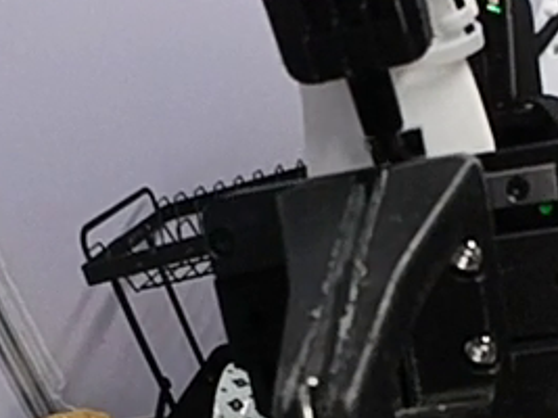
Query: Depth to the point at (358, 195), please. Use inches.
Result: 5.9in
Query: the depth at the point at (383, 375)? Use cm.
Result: 10.9cm
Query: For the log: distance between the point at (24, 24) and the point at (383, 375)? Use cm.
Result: 73.2cm
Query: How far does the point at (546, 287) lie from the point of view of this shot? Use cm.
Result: 15.6cm
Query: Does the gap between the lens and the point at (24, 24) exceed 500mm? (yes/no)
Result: yes
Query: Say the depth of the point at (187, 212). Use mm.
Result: 755mm
